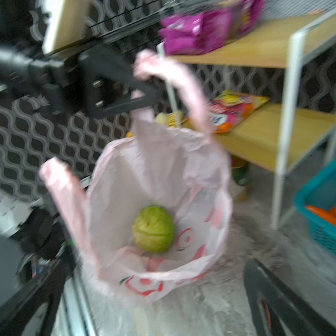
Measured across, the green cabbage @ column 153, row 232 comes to 90 mm.
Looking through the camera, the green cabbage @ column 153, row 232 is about 379 mm away.
